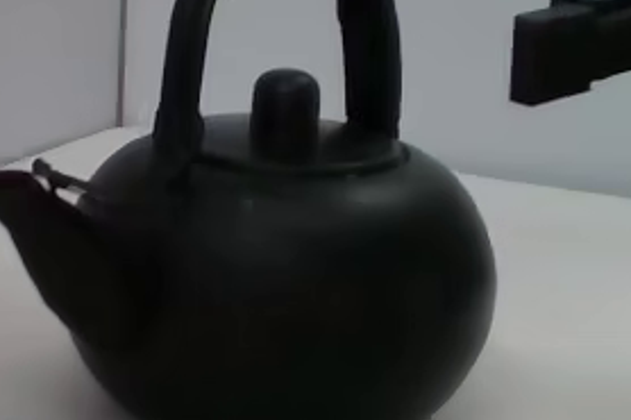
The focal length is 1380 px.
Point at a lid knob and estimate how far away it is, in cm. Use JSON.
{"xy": [284, 94], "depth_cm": 41.0}
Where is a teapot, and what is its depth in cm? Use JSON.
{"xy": [271, 280], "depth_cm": 37.9}
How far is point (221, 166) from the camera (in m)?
0.397
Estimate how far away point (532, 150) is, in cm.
75.4
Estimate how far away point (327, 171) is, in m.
0.397
